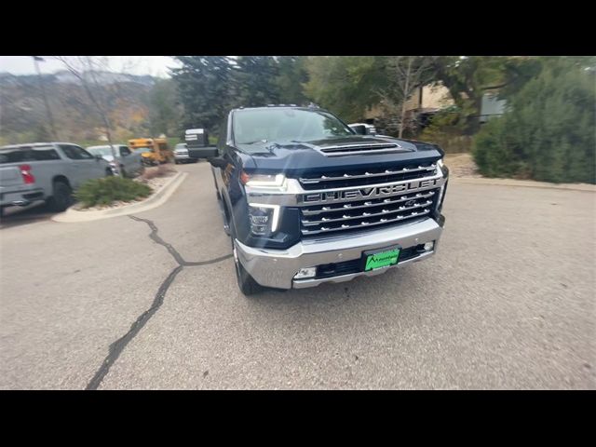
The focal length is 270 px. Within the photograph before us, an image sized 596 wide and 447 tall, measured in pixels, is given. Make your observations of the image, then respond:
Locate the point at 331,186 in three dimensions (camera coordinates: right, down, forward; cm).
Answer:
(25, -28, 210)

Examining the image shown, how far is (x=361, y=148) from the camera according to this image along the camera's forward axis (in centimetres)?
231

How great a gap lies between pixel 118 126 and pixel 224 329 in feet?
45.3

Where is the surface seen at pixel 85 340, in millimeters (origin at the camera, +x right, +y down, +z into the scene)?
(-1927, 1058, 2482)

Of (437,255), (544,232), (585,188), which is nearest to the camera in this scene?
(437,255)

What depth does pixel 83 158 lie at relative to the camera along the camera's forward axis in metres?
8.05

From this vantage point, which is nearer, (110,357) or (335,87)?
(110,357)

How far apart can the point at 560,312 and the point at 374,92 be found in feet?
55.7

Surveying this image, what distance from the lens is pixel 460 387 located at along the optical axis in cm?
183

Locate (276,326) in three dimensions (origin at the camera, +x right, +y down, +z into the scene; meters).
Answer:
(-0.20, 0.93, 2.48)

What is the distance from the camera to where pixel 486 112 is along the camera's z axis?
20.4 meters

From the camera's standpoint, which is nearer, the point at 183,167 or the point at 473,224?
the point at 473,224

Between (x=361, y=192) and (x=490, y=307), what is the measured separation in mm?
1745

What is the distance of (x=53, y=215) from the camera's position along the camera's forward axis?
7.04 metres

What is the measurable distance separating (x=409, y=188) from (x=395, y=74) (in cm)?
1474

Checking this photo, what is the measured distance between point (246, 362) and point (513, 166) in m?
9.23

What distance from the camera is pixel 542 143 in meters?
7.27

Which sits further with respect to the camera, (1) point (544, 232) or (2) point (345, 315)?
(1) point (544, 232)

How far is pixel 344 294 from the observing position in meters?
2.85

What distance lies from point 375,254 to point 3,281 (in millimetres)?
4936

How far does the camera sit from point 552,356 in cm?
202

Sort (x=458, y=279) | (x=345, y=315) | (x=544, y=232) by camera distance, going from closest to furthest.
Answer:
(x=345, y=315) < (x=458, y=279) < (x=544, y=232)

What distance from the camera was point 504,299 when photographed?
8.93 ft
